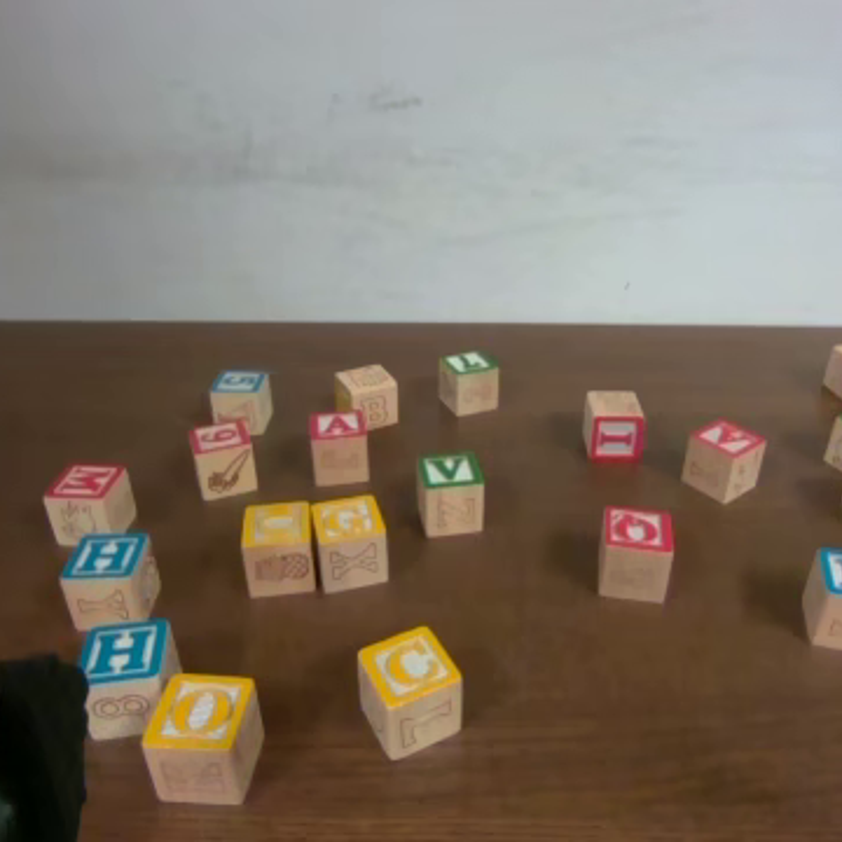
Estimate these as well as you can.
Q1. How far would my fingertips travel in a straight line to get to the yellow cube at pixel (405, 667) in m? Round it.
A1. 0.19 meters

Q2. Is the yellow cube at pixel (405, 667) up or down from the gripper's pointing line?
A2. down

